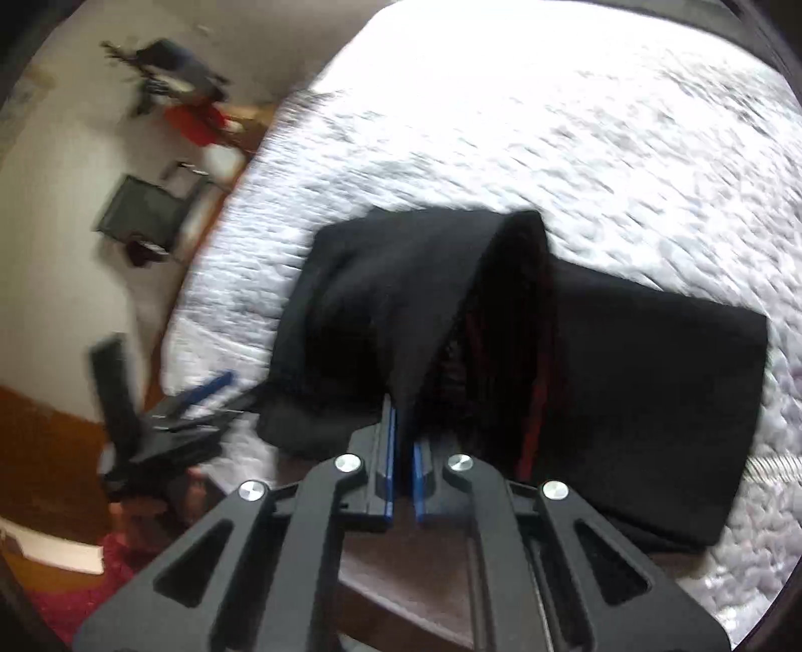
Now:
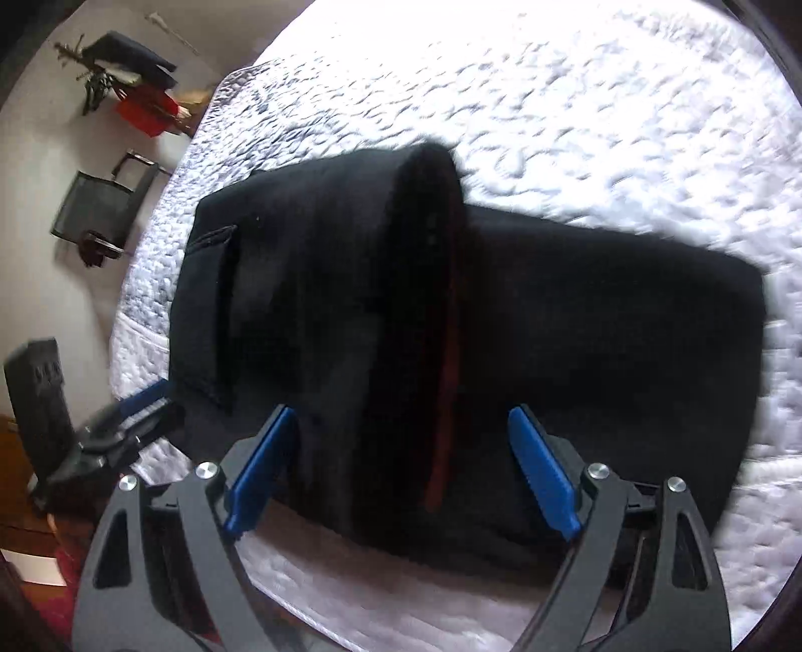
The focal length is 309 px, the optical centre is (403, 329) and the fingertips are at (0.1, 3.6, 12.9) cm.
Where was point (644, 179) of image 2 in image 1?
[685, 242]
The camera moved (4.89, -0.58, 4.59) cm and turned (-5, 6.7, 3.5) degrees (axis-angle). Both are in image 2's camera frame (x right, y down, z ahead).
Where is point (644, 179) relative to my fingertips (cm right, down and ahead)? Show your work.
In image 1: (685, 242)
Lens distortion: too large to triangulate
Depth by eye ≈ 11.9 cm
Right of the camera ≈ 13.7 cm
Down from the camera ≈ -8.5 cm
Offset = (right, down, depth) - fingertips = (13.7, -8.5, 11.9) - (0.1, 3.6, 12.9) = (13.6, -12.1, -1.0) cm
Is that point where the fingertips would close? no
